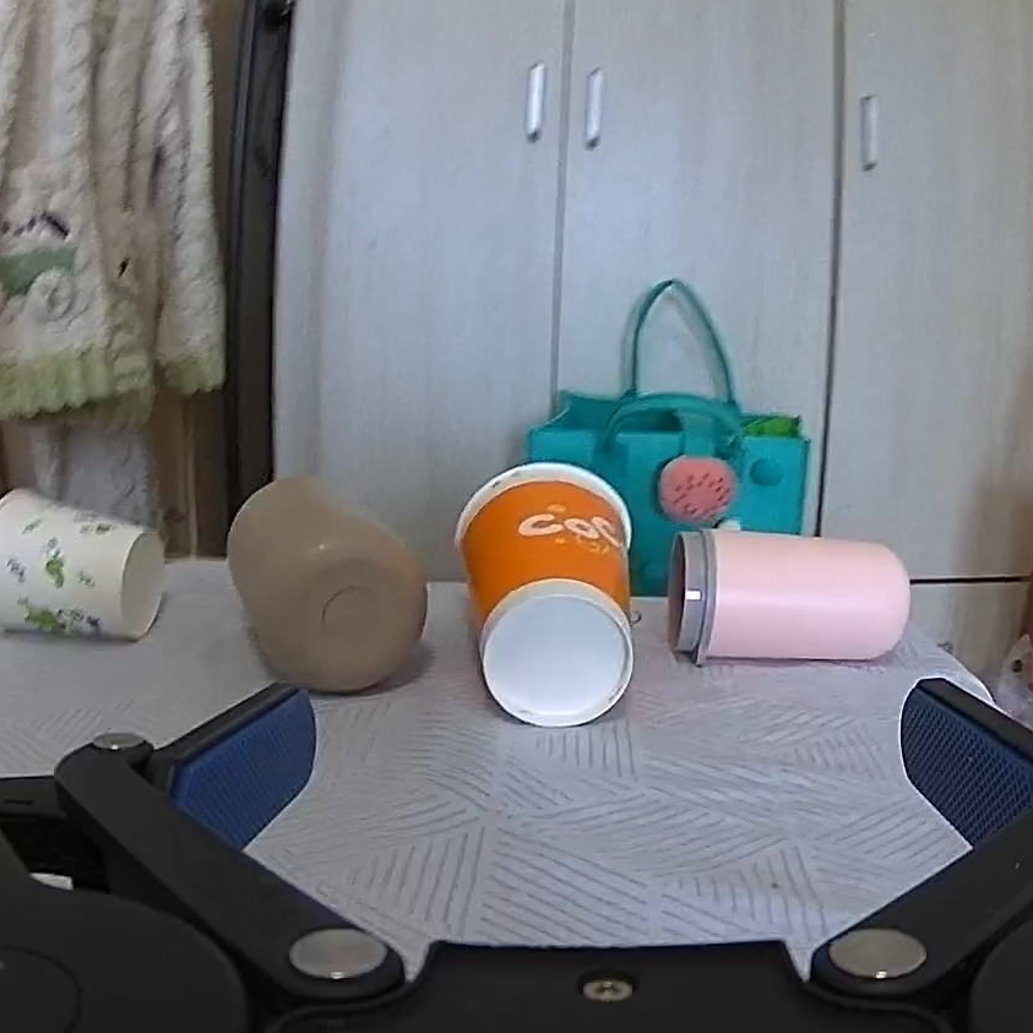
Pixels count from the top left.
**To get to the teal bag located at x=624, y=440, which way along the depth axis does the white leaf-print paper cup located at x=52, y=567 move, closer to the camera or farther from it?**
farther

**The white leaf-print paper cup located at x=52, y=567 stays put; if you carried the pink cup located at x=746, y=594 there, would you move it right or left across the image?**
left

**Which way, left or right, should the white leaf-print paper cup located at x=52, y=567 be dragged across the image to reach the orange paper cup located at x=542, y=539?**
right

